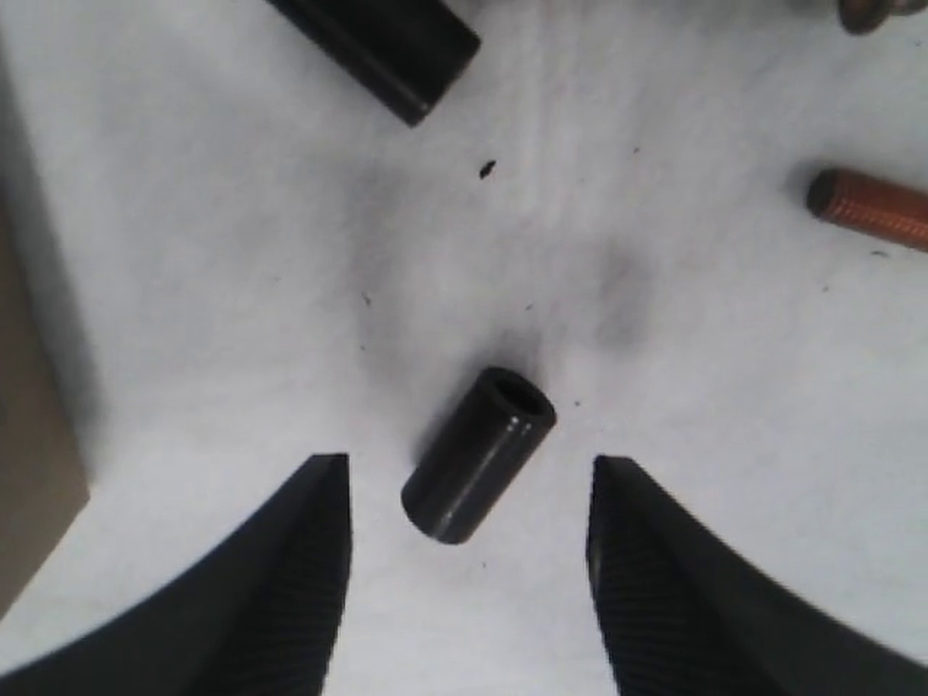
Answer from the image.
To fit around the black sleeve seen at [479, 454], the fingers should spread 1.8 cm.
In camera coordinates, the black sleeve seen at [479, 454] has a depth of 14.3 cm.
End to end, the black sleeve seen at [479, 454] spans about 3.8 cm.
